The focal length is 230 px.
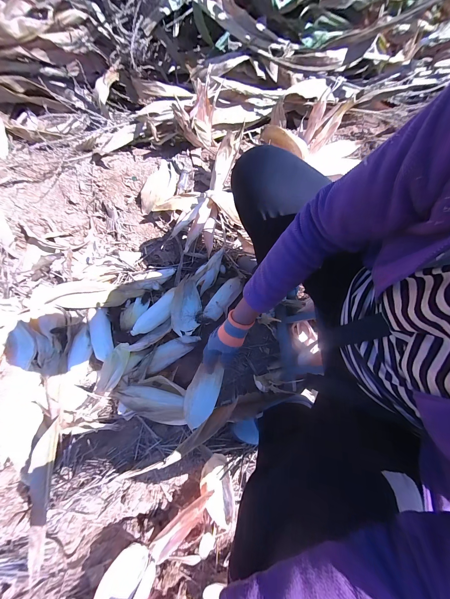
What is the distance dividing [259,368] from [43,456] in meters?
0.584

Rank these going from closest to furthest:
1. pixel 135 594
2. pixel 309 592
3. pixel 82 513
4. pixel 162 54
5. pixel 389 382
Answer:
1. pixel 309 592
2. pixel 389 382
3. pixel 135 594
4. pixel 82 513
5. pixel 162 54

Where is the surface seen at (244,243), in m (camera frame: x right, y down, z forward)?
(0.058, -0.165, 0.677)

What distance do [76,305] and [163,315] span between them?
25.4 centimetres

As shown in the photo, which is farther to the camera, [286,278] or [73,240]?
[73,240]

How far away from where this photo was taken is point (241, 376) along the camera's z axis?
2.388 ft

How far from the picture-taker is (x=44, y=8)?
79.0 centimetres

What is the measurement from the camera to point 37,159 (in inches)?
32.76

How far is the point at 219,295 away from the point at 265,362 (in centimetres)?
26.6

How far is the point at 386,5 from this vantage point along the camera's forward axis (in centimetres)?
77.2

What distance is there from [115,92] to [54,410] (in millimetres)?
1063

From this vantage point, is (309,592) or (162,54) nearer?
(309,592)

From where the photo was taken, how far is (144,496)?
585 millimetres

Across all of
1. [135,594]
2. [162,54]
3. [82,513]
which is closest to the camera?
[135,594]

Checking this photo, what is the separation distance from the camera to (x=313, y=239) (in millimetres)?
349

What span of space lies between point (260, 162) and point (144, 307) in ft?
1.739

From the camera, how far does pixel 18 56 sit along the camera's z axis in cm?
78.9

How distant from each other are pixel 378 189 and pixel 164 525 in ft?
2.683

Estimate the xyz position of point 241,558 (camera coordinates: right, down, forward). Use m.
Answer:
(0.020, 0.314, 0.276)

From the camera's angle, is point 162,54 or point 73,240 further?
point 162,54

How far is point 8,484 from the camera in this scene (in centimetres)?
58.5

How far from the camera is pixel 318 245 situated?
0.352m

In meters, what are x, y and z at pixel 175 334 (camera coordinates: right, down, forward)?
(-0.152, 0.107, 0.705)
